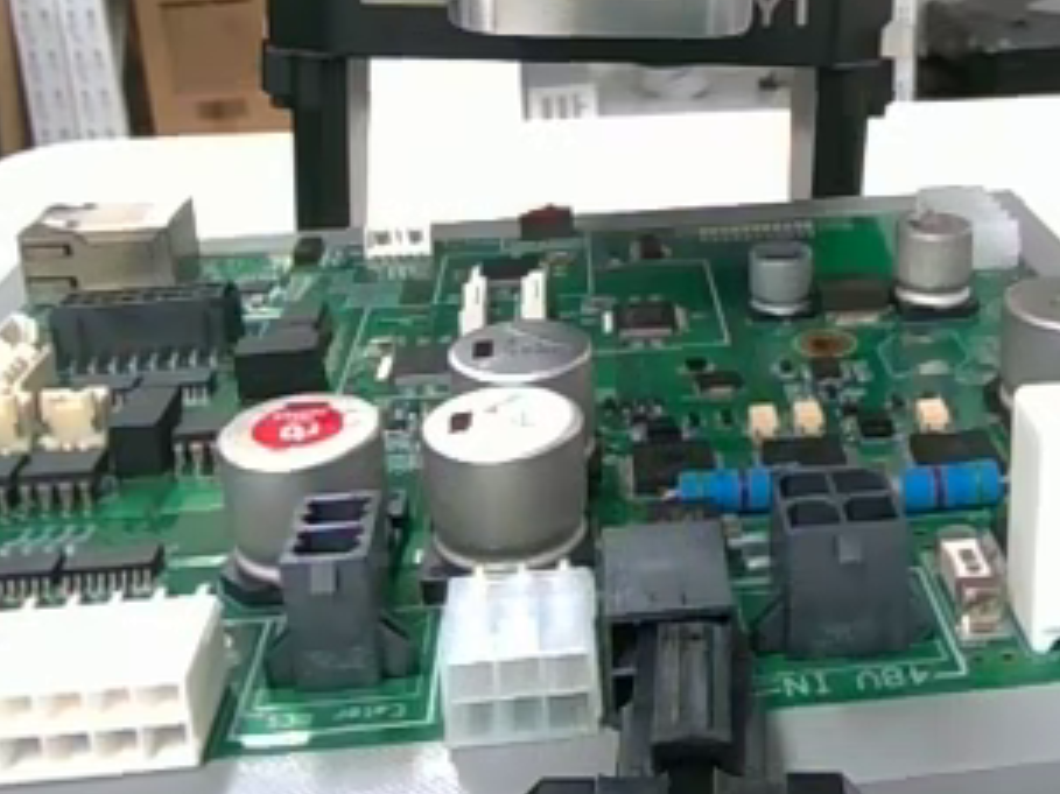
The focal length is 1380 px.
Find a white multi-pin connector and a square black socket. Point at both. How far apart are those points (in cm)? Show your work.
White multi-pin connector: at (523, 652), depth ≈ 13.4 cm
Square black socket: at (837, 554), depth ≈ 14.4 cm
Gap in the image plane ≈ 3.2 cm
Depth gap = 14.4 - 13.4 = 1.0 cm
Straight-line distance = √(gap in the image plane² + depth gap²) = √(3.2² + 1.0²) = 3.4 cm
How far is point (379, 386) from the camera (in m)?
0.201
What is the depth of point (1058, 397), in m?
0.145
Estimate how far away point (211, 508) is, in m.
0.174
